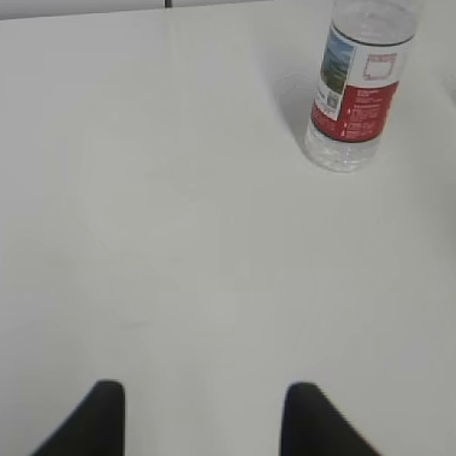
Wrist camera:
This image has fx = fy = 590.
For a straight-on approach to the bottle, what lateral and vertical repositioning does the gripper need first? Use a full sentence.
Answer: Relative to where the gripper currently aims, the bottle lies 11.0 cm to the right and 3.1 cm up.
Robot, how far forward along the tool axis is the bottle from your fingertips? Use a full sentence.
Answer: Along the tool axis, the bottle sits beyond the tool tip by 34.3 cm.
